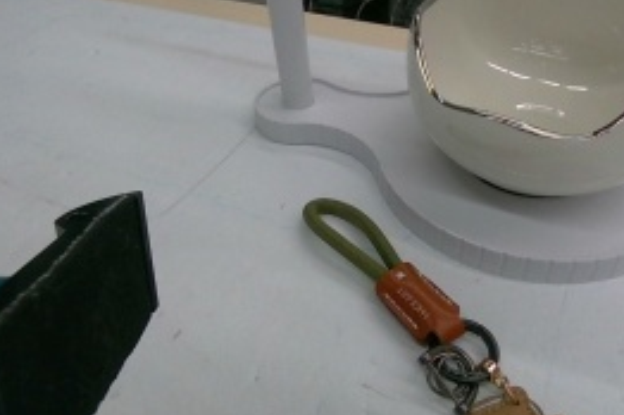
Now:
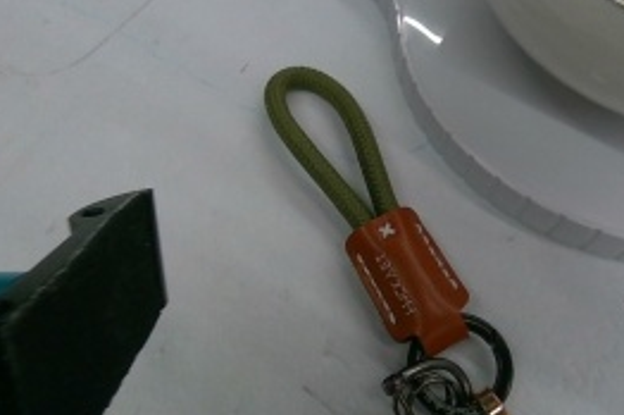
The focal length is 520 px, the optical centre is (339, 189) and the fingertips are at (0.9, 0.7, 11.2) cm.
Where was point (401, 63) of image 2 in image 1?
[387, 190]
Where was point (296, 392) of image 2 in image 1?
[358, 389]
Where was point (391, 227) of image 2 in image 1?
[403, 273]
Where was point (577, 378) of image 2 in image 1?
[540, 351]
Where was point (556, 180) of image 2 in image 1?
[497, 236]
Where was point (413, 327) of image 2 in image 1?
[430, 326]
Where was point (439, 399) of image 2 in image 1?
[455, 370]
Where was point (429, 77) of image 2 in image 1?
[409, 193]
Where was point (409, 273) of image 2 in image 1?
[420, 297]
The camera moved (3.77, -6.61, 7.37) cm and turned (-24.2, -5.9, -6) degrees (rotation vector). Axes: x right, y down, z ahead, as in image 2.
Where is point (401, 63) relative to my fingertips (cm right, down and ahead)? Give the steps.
Same point in image 1: (387, 190)
Lens distortion: small
Corrected for the turn = (387, 190) rotated by (24.2, 5.9, 6) degrees = (462, -36)
Shift in y = -36 - 63 = -99 px
Pixels from centre = -36 - 189 = -225 px
Depth = (focal length * move down - pixels from centre * move ahead) / shift = (520 * (-6.61) - (-225) * 7.37) / (-99) = (-3437.2 - (-1658.25)) / (-99) = -1778.95 / (-99) = 18.0 cm
Right of the camera = (x - centre x) * depth / focal length = (401 - 339) * 18.0 / 520 = 2.1 cm
Down from the camera = (y - centre y) * depth / focal length = (63 - 189) * 18.0 / 520 = -4.4 cm
Offset = (right, down, depth) - fingertips = (2.1, -4.4, 18.0) - (0.9, 0.7, 11.2) = (1.2, -5.1, 6.8) cm
Between the fingers? no
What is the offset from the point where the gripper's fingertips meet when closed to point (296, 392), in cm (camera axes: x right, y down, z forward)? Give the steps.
Same point in image 1: (358, 389)
Lens distortion: small
Corrected for the turn = (358, 389) rotated by (24.2, 5.9, 6) degrees = (401, 165)
Shift in y = 165 - 392 = -227 px
Pixels from centre = 165 - 189 = -24 px
Depth = (focal length * move down - pixels from centre * move ahead) / shift = (520 * (-6.61) - (-24) * 7.37) / (-227) = (-3437.2 - (-176.88)) / (-227) = -3260.32 / (-227) = 14.4 cm
Right of the camera = (x - centre x) * depth / focal length = (296 - 339) * 14.4 / 520 = -1.2 cm
Down from the camera = (y - centre y) * depth / focal length = (392 - 189) * 14.4 / 520 = 5.6 cm
Offset = (right, down, depth) - fingertips = (-1.2, 5.6, 14.4) - (0.9, 0.7, 11.2) = (-2.1, 4.9, 3.2) cm
Between the fingers? no
